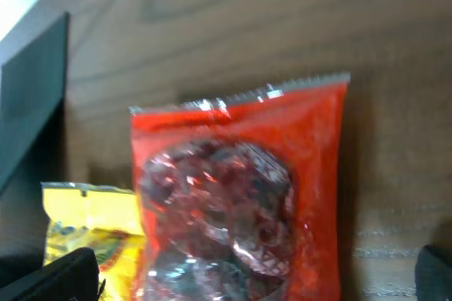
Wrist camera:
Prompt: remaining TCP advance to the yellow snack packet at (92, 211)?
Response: Around 9 centimetres forward.

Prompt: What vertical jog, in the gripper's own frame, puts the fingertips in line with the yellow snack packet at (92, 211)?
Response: Go 4 centimetres down.

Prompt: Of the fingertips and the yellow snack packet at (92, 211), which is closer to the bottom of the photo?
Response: The fingertips are closer to the bottom edge than the yellow snack packet at (92, 211).

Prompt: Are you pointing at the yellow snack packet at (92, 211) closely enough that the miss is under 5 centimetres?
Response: no

